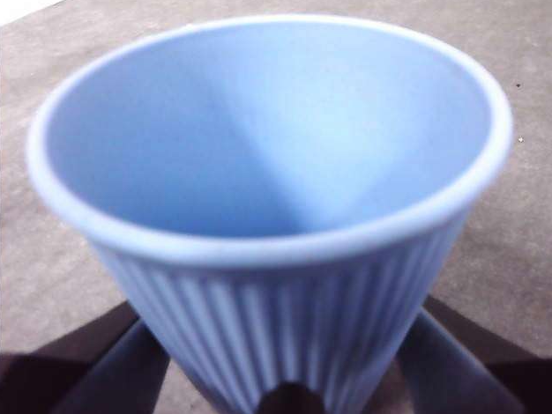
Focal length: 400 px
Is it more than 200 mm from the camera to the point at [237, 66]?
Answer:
No
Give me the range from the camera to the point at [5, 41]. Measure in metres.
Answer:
Approximately 0.592 m
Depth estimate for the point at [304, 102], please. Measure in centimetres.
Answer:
Approximately 10.6 cm
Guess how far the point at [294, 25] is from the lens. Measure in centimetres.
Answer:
Approximately 9.7 cm
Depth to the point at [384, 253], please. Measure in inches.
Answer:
Approximately 2.0 in
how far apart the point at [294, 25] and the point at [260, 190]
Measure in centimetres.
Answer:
Approximately 4.7 cm
